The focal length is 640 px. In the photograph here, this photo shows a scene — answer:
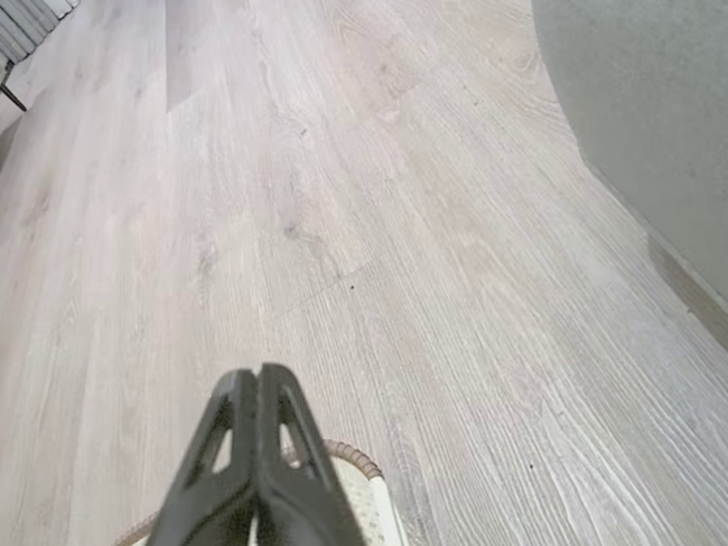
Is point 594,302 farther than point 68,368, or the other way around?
point 68,368

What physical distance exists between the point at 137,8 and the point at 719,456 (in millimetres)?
2662

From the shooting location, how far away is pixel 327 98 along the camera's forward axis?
119.5 cm

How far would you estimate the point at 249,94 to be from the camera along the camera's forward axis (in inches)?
55.27

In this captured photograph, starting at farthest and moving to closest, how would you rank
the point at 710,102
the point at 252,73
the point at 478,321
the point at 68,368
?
1. the point at 252,73
2. the point at 68,368
3. the point at 478,321
4. the point at 710,102

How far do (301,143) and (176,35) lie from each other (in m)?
1.119

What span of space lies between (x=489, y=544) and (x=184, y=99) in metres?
1.366

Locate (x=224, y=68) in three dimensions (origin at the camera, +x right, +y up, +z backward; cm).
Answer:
(-34.3, 50.4, -158.2)

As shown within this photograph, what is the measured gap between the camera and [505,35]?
3.318ft

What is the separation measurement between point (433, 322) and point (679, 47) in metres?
0.451

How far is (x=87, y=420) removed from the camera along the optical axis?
0.964 metres

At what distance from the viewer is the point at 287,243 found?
0.981 metres

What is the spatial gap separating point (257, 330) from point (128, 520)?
0.975 ft

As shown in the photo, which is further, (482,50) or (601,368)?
(482,50)

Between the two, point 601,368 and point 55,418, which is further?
point 55,418

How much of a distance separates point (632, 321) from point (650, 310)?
1.7 centimetres

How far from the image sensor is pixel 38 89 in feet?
8.987

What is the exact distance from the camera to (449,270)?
2.542ft

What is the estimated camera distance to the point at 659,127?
1.188ft

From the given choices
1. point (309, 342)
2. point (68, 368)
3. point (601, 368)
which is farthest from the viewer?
point (68, 368)

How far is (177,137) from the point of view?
1475mm

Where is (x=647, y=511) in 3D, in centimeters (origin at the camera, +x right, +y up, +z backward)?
(20.8, -17.8, -52.0)

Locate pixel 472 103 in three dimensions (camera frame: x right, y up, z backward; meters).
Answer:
(0.148, 0.236, -0.957)
